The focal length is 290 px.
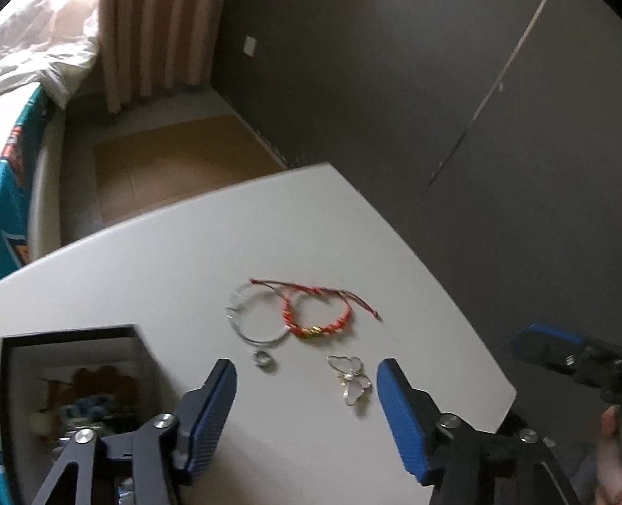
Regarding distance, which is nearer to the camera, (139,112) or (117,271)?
(117,271)

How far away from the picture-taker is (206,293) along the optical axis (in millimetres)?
218

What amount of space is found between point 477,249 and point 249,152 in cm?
90.2

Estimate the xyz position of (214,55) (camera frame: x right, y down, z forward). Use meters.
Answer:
(-0.532, -1.162, 1.314)

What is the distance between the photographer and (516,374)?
0.528 metres

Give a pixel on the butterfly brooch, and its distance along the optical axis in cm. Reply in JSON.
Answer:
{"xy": [351, 378], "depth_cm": 20.6}

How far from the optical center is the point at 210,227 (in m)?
0.258

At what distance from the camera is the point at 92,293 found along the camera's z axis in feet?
0.606

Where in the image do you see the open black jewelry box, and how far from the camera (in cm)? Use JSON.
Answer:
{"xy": [69, 385], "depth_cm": 12.4}

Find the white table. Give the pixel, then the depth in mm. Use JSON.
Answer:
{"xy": [153, 254], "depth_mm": 224}

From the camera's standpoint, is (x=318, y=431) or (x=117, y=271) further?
(x=117, y=271)

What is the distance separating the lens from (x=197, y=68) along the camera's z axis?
1254mm

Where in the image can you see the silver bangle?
(256, 320)

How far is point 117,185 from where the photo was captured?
32.61 inches

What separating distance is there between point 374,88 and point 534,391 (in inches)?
34.29

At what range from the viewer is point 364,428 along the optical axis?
183 mm

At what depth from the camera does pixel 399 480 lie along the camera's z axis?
16.0 cm

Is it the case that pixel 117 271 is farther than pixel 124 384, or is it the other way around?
pixel 117 271

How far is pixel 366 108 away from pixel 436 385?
2.357 ft

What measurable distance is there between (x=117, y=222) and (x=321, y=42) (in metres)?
0.845

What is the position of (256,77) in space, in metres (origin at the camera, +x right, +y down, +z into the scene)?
(-0.226, -0.767, 1.074)
